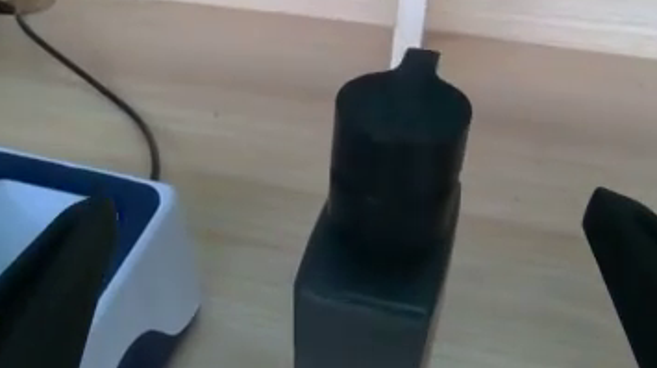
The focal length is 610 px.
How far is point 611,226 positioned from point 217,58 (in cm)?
39.6

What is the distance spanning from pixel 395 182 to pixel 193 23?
0.424 meters

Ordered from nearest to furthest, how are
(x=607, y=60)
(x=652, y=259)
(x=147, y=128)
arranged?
(x=652, y=259) → (x=147, y=128) → (x=607, y=60)

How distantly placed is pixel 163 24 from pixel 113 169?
0.200 meters

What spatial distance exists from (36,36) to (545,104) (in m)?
0.392

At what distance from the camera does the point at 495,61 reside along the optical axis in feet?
1.551

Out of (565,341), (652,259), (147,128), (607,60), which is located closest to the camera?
(652,259)

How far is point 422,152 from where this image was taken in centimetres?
13.0

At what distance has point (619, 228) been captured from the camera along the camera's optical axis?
108 mm

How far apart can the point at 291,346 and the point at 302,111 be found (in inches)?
7.71

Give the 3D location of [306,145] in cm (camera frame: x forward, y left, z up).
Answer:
(38.3, 1.4, 2.4)

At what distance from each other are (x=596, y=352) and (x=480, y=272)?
0.206ft

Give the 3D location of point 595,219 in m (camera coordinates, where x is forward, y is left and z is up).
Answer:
(0.117, -0.051, -0.007)

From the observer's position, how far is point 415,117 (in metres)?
0.134

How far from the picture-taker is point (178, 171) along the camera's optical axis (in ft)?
1.169

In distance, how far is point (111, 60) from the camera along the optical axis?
1.522 ft

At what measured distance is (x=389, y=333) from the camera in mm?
141

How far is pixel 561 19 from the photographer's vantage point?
0.476 m

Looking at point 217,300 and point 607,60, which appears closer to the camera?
point 217,300

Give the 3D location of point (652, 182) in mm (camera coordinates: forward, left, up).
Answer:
(365, -191, 0)

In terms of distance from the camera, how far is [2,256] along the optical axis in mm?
208

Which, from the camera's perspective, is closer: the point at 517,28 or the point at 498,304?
the point at 498,304

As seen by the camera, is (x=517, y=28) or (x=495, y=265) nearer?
(x=495, y=265)
